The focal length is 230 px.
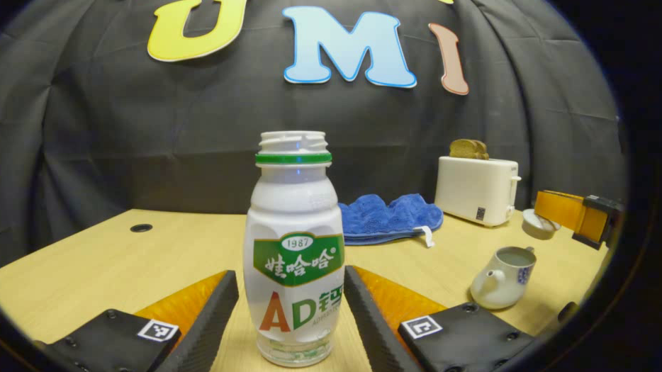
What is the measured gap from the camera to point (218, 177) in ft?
1.652

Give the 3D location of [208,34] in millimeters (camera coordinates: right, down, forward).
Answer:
(-320, -492, 432)

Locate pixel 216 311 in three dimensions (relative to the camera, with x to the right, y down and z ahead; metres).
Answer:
(-0.057, 0.080, 0.094)

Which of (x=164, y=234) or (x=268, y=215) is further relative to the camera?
(x=164, y=234)

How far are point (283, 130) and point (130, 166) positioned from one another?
1.466 ft

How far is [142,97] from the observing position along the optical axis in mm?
413

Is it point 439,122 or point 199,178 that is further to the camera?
point 439,122

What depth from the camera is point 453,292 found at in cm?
23.2

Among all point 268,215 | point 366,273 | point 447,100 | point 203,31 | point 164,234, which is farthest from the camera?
point 447,100

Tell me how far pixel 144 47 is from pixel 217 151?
0.489m

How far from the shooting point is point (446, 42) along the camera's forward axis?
0.606 metres

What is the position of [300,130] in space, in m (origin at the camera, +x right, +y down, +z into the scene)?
(-0.071, -0.155, 0.532)

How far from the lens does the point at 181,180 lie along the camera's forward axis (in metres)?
0.482

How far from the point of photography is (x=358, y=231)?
402mm

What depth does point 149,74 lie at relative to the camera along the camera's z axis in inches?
16.01

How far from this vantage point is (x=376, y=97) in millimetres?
566

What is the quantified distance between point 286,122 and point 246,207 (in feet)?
0.859

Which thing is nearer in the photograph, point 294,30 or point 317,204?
point 317,204

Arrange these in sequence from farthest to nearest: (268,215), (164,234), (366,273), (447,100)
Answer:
(447,100) → (164,234) → (366,273) → (268,215)

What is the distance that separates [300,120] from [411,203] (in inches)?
13.84

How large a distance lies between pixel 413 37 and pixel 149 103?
859 millimetres

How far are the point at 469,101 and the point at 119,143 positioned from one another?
1.144m

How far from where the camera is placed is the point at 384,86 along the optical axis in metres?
0.569
